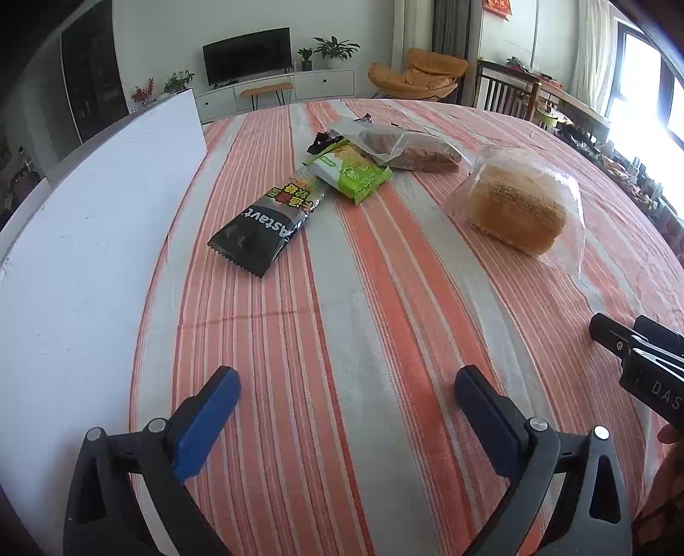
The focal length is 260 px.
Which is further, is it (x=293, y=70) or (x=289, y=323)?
(x=293, y=70)

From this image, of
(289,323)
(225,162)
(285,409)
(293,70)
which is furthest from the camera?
(293,70)

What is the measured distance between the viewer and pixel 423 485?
0.280ft

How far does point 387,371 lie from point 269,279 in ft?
0.28

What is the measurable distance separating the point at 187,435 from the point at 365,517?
75 mm

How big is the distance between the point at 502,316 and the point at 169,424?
16.8 cm

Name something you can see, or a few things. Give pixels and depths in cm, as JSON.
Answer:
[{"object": "golden bread loaf", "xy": [517, 210], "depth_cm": 14.3}, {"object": "black snack packet", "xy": [261, 227], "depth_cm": 15.8}, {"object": "green-and-white packet", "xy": [351, 171], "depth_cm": 19.4}, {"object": "striped tablecloth", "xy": [364, 321], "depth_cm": 13.5}]

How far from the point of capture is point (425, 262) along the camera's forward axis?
0.16 metres

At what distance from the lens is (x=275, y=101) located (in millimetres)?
1982

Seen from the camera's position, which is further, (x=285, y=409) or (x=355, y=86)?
(x=355, y=86)

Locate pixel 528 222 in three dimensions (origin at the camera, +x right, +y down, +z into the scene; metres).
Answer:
(0.124, -0.048, 0.143)

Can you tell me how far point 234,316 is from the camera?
13.7 cm

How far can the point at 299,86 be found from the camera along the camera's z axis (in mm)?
1946

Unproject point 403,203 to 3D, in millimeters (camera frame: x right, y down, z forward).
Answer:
(46, -72, 198)

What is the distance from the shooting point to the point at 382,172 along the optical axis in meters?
0.20

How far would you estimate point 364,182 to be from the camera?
0.19 metres

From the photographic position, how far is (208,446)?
73 mm

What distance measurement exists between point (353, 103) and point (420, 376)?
0.52m
